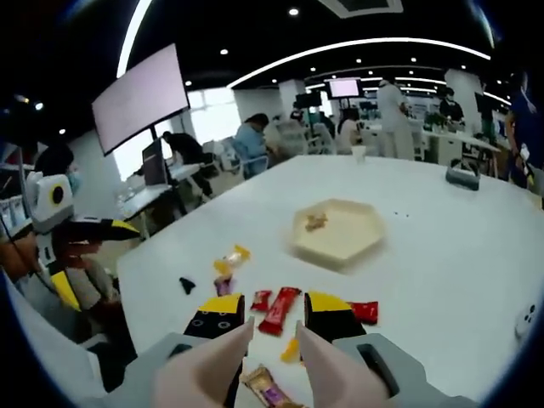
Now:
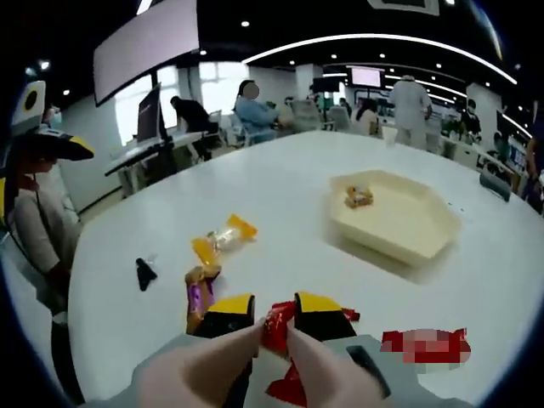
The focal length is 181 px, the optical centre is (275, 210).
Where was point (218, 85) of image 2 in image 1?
[206, 113]
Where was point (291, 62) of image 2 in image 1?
[274, 80]
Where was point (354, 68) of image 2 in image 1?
[331, 81]
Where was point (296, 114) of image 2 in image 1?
[283, 134]
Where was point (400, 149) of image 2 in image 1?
[370, 162]
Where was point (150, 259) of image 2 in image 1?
[188, 277]
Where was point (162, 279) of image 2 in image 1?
[199, 286]
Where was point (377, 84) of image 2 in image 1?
[355, 93]
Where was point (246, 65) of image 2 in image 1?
[231, 89]
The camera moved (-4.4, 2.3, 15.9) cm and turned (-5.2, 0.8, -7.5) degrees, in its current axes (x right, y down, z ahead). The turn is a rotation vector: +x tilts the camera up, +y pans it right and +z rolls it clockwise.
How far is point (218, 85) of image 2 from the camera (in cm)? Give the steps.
Same point in image 1: (206, 113)
Lens distortion: too large to triangulate
Estimated depth ≈ 394.7 cm
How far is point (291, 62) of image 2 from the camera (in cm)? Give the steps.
Same point in image 1: (274, 80)
Lens distortion: too large to triangulate
Estimated depth ≈ 449.0 cm
